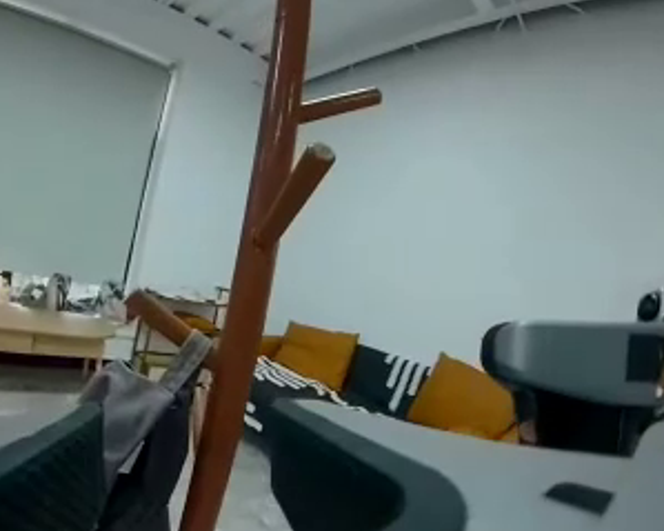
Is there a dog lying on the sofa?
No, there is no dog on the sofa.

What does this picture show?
It shows a room with a brown wooden stand in front, a sofa with mustard cushions and a dark patterned throw against a pale wall, and a desk by a window on the left.

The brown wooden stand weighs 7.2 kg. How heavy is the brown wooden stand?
7.2 kg

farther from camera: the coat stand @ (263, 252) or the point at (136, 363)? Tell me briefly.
The point at (136, 363), I'd say.

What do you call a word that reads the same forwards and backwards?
It is called a palindrome.

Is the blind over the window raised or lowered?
The blind is lowered over the window.

